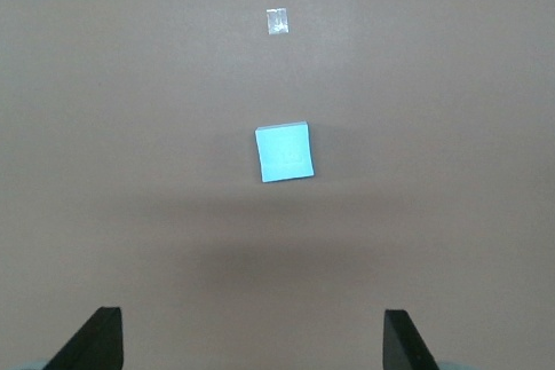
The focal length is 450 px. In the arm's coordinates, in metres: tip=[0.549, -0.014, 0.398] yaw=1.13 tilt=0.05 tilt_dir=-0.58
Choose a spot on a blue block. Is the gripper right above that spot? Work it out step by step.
Blue block: pixel (285, 159)
Spot straight below the gripper: (276, 162)
Offset right in the picture ≈ 0.010 m
Offset up in the picture ≈ 0.004 m
Picture right, in the arm's axes = (cos(yaw), sin(yaw)) = (cos(1.13), sin(1.13)) = (0.427, 0.904)
Picture up, in the arm's axes = (-sin(yaw), cos(yaw)) = (-0.904, 0.427)
Move = offset right × picture right + offset up × picture up = 0.010 × (0.427, 0.904) + 0.004 × (-0.904, 0.427) = (0.001, 0.011) m
Goal = tip + move = (0.549, -0.014) + (0.001, 0.011) = (0.550, -0.003) m
Length of the move = √(0.001² + 0.011²) = 0.011 m
Lined up (within 0.02 m)? 0.011 < 0.02, so yes
